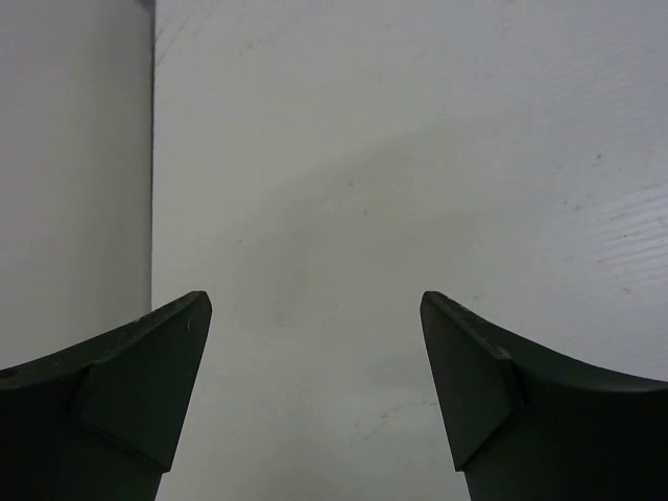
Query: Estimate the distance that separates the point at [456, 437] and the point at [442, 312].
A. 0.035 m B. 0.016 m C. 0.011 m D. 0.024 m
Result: A
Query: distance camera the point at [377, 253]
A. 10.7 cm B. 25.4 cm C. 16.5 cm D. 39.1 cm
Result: B
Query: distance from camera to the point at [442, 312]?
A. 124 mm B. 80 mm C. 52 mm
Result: A
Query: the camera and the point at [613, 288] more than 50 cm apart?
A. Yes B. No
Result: B
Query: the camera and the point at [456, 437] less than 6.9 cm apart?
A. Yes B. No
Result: B
